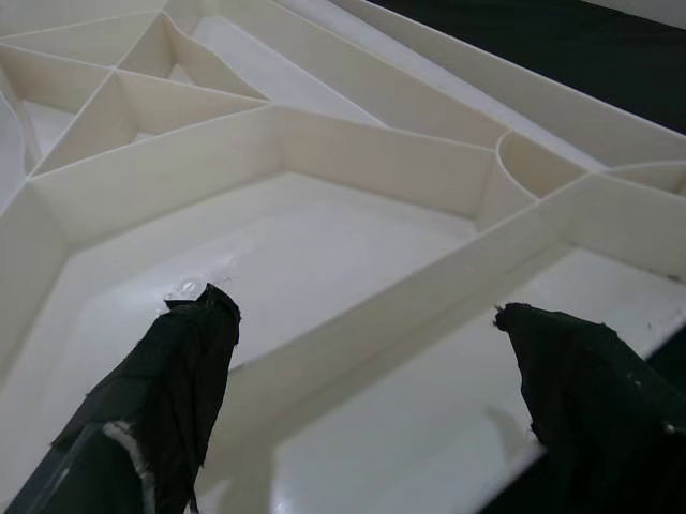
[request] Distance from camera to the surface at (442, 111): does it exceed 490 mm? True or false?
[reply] false
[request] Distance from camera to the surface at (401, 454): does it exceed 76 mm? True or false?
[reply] true
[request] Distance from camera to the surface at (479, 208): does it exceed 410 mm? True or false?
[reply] false
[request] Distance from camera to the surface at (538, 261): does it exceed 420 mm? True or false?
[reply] false
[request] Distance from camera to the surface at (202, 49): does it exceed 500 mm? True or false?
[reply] false
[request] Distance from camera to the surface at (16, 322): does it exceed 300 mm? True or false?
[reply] false
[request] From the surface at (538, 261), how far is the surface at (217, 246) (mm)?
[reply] 134
